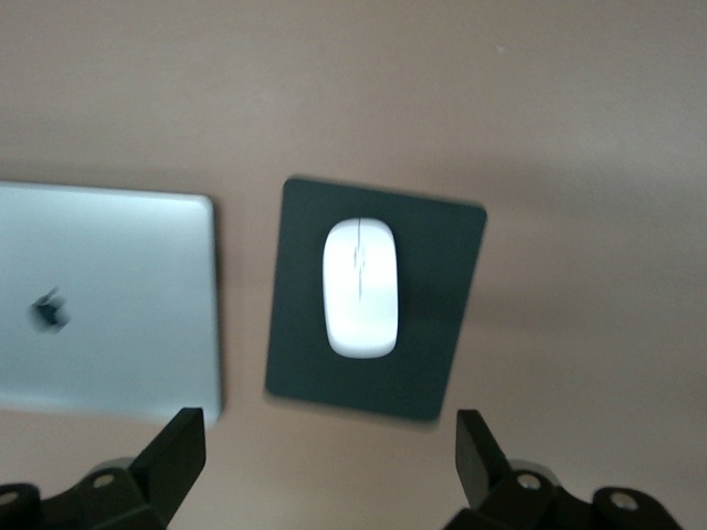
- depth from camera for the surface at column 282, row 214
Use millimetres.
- Around 347 mm
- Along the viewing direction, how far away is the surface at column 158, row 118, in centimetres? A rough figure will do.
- Around 33 cm
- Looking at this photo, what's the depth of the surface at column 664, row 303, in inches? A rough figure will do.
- Around 14 in
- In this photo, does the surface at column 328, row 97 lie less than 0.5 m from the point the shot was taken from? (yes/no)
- Yes
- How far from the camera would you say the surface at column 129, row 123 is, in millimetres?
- Around 334 mm
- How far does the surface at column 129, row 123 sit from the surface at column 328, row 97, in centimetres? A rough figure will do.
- Around 16 cm
